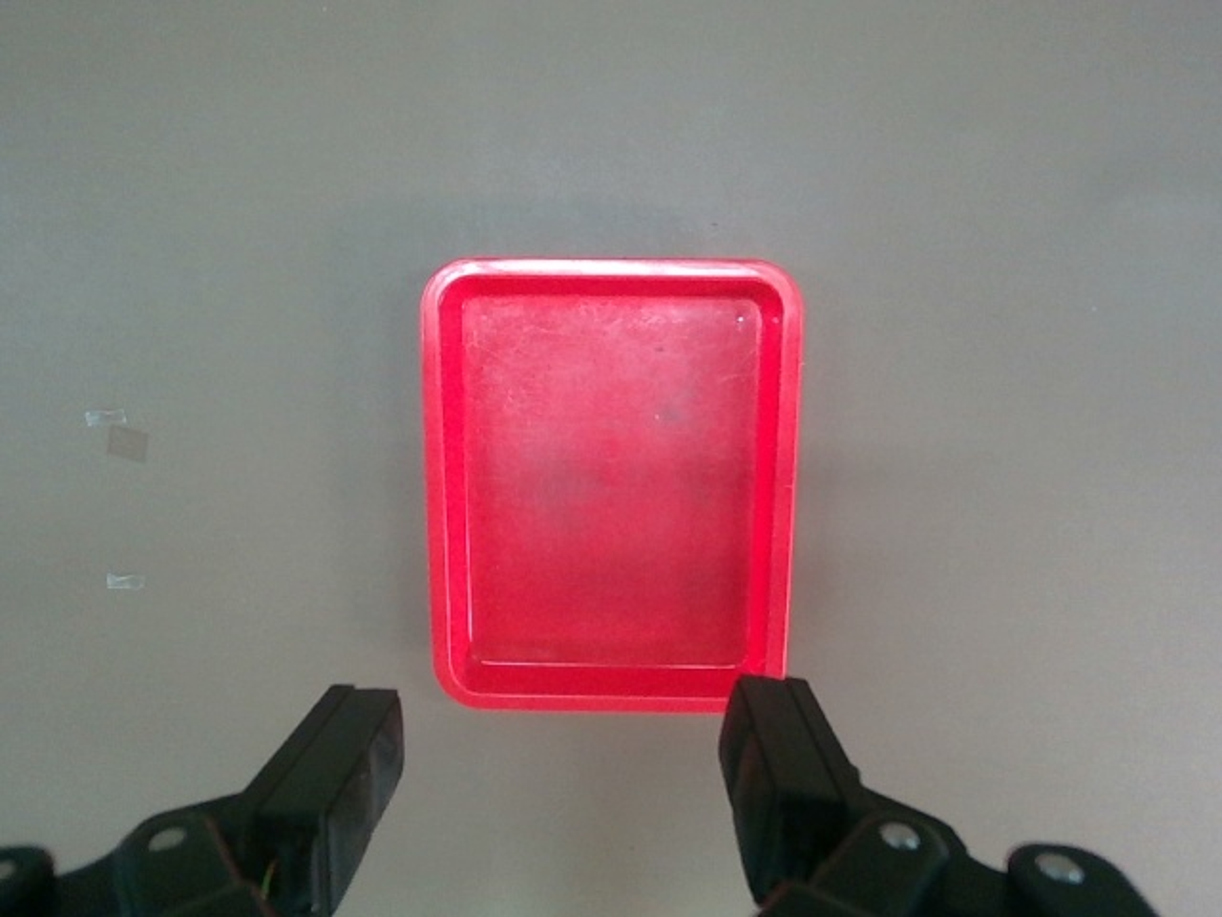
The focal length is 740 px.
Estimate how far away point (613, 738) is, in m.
0.594
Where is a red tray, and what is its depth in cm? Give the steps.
Position in the image: (613, 400)
Opposite edges: (611, 260), (611, 709)
Apparent size = 709 - 260 = 449 px
True size ≈ 32.9 cm
Depth = focal length × true size / apparent size = 740 × 32.9 / 449 = 54.2 cm
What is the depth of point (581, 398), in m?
0.547
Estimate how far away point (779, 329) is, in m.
0.516
